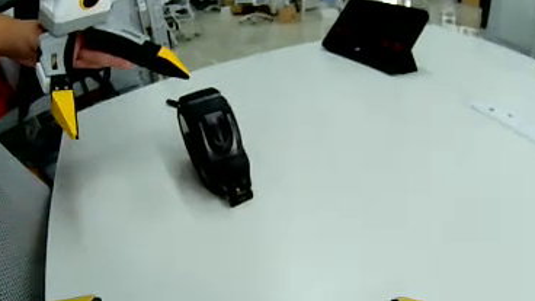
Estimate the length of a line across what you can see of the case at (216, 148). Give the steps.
Actual span ≈ 10.8 cm
Endpoints: (194, 92), (239, 204)
Span in pixels = √((239 − 194)² + (204 − 92)²) = 121 px
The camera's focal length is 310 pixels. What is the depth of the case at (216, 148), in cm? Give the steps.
Depth = focal length × actual span ÷ span in pixels = 310 × 10.8 ÷ 121 = 27.7 cm
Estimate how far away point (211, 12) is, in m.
4.983
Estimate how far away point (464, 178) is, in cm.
25.3
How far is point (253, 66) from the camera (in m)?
0.579
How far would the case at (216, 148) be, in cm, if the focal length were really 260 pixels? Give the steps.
Depth = focal length × actual span ÷ span in pixels = 260 × 10.8 ÷ 121 = 23.2 cm
